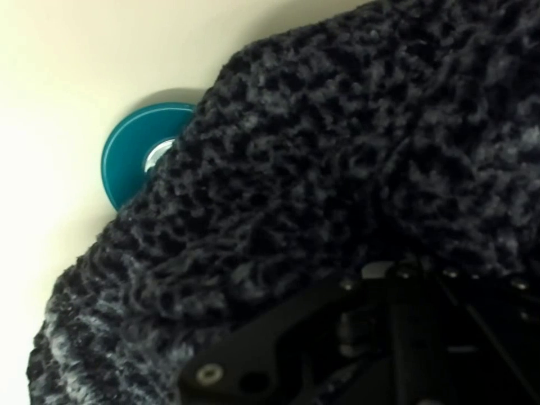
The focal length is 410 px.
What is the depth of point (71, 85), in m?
0.243
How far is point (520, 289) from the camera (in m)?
0.116
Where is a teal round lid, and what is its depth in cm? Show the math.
Location: (131, 160)
Edges: (104, 189), (167, 103)
Apparent span = √((167 − 104)² + (189 − 103)²) = 107 px
Actual span ≈ 6.8 cm
Distance from the camera = focal length × actual span / apparent span = 410 × 6.8 / 107 = 26.1 cm
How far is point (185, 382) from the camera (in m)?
0.084
